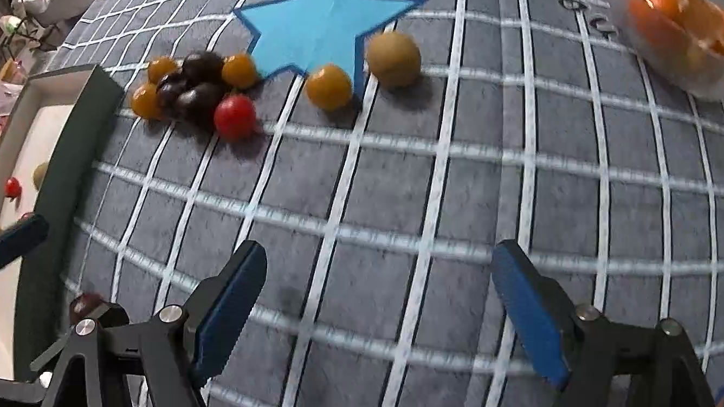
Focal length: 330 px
If you cut the photo vertically between the duller tan round fruit located at (393, 57) and the red cherry tomato located at (237, 113), would the red cherry tomato located at (237, 113) be on the right-hand piece?
A. no
B. yes
Answer: A.
Loading items starting from the right side of the image, is the red cherry tomato located at (237, 113) loaded before or after the duller tan round fruit located at (393, 57)?
A. before
B. after
Answer: B.
